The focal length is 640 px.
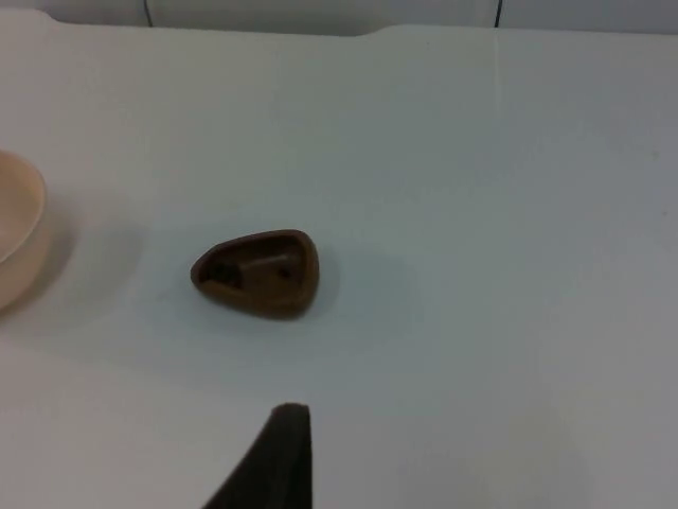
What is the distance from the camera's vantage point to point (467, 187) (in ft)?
1.829

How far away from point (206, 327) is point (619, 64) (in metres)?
0.507

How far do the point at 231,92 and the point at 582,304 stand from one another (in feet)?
1.295

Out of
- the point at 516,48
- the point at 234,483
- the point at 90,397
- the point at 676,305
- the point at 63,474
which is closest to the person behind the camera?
the point at 234,483

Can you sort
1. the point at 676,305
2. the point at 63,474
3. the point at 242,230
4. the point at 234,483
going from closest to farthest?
the point at 234,483 → the point at 63,474 → the point at 676,305 → the point at 242,230

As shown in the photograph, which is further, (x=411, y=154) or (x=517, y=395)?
(x=411, y=154)

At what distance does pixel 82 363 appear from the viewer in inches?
17.69

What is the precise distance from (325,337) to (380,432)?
81 mm

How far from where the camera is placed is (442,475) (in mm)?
393

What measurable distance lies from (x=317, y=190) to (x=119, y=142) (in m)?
0.197

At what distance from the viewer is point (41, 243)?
458mm

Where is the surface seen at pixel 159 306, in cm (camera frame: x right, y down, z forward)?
(-13.2, 2.5, 47.9)

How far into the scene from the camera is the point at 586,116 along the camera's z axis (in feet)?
2.027

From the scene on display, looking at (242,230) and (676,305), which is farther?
(242,230)

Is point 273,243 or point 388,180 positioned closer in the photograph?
point 273,243

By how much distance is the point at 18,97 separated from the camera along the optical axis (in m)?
0.653

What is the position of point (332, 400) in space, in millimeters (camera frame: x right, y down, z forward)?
(-4, 84, 426)

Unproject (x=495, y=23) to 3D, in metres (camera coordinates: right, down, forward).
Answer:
(0.175, -0.278, 0.726)

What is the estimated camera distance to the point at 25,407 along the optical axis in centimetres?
42.8

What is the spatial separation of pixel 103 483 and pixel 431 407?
208 mm

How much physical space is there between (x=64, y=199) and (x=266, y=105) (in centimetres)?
21.0

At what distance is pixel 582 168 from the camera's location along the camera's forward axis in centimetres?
57.0

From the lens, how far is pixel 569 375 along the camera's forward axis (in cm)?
43.5
